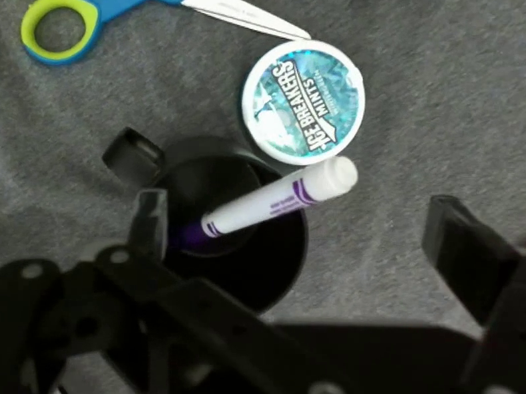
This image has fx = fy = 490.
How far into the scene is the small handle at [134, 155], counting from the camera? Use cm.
I'd estimate 23.6 cm.
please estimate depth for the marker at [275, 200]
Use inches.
About 8.1 in.
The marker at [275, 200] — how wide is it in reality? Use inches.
Just about 0.6 in.
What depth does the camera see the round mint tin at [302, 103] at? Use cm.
Its depth is about 30.6 cm.
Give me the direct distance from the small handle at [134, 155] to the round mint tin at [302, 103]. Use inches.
They're about 4.8 in apart.
